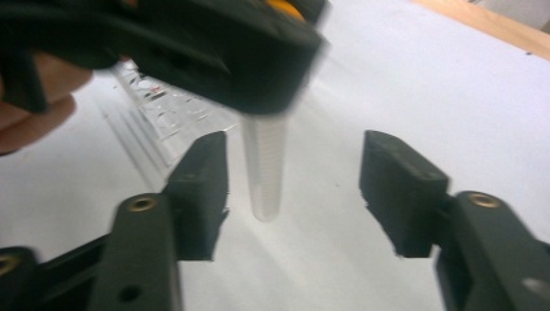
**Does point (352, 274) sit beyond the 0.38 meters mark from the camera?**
No

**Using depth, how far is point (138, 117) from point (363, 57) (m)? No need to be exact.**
Looks like 0.24 meters.

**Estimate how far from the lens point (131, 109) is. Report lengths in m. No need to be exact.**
About 0.26 meters.

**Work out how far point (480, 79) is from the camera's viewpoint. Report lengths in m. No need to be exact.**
0.29 meters or so.

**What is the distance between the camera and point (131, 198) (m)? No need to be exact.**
Close to 0.07 meters.

